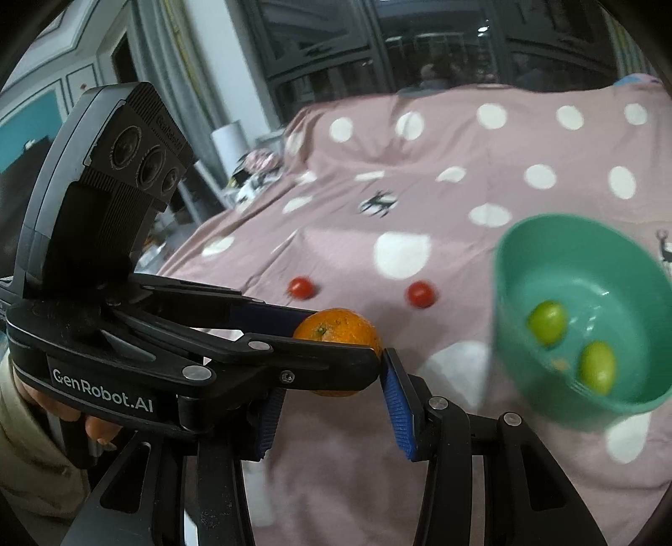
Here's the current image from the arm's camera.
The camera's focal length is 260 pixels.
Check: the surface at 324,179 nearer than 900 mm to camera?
yep
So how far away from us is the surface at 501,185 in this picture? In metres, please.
It's about 0.386 m away.
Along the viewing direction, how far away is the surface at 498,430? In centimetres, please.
I'd say 6.1 cm.
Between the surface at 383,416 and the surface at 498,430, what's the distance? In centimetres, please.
Roughly 11.9 cm.
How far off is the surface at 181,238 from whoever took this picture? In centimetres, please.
Approximately 190.9 cm.
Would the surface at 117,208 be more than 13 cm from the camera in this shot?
nope
